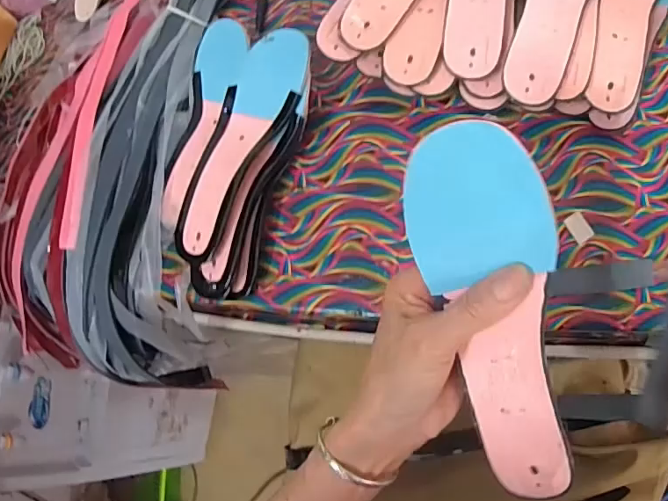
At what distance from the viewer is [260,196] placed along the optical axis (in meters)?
0.475

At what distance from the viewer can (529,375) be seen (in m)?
0.269

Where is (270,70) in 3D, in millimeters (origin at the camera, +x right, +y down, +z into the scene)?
(-62, -162, 474)

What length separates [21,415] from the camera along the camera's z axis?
2.264 ft

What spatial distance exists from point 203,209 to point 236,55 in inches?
6.17

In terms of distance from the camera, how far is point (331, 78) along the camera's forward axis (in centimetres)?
51.3

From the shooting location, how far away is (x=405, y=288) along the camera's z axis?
29.7 centimetres

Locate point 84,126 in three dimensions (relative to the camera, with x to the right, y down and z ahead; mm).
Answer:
(-280, -131, 540)

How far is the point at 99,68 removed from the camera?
559 mm

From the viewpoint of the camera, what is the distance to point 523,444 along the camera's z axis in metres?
0.282

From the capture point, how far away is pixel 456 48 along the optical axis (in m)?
0.407

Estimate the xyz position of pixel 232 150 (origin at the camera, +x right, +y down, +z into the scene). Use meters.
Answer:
(-0.093, -0.088, 0.476)

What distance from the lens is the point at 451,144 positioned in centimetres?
24.8
